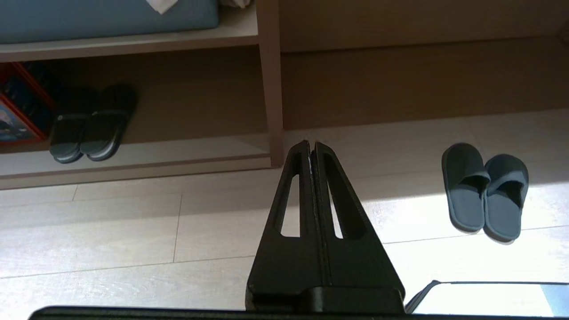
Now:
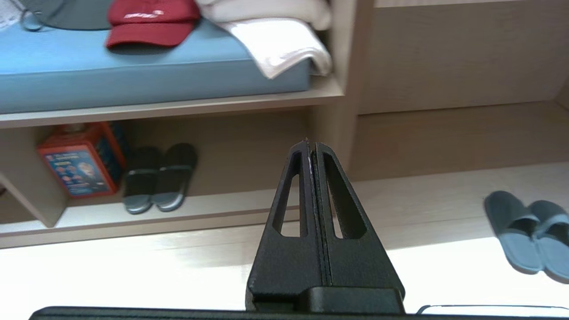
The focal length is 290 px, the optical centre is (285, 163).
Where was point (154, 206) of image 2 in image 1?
[84, 155]
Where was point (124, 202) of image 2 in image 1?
[51, 150]
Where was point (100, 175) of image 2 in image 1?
[19, 121]
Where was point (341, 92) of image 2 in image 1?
[257, 31]
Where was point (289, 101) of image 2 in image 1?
[193, 41]
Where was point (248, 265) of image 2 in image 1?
[184, 216]
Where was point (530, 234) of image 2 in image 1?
[480, 191]
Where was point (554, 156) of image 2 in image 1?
[535, 104]
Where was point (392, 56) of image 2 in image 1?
out of view
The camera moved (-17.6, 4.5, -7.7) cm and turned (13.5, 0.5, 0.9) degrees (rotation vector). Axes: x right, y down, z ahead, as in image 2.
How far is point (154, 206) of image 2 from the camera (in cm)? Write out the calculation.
In image 1: (84, 155)
Lens distortion: small
With the camera's turn undone = (84, 155) rotated by (-13.5, -0.5, -0.9) degrees = (76, 228)
Disparity in x = 76 - 154 = -78 px
Pixels from centre = 76 - 285 = -209 px
Depth = (focal length * move right - pixels from centre * move ahead) / disparity = (290 * (-17.6) - (-209) * (-7.7)) / (-78) = (-5104 - 1609.3) / (-78) = -6713.3 / (-78) = 86.1 cm
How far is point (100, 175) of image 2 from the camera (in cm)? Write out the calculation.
In image 1: (19, 121)
Lens distortion: small
With the camera's turn undone = (19, 121) rotated by (-13.5, -0.5, -0.9) degrees = (15, 194)
Disparity in x = 15 - 100 = -85 px
Pixels from centre = 15 - 285 = -270 px
Depth = (focal length * move right - pixels from centre * move ahead) / disparity = (290 * (-17.6) - (-270) * (-7.7)) / (-85) = (-5104 - 2079) / (-85) = -7183 / (-85) = 84.5 cm
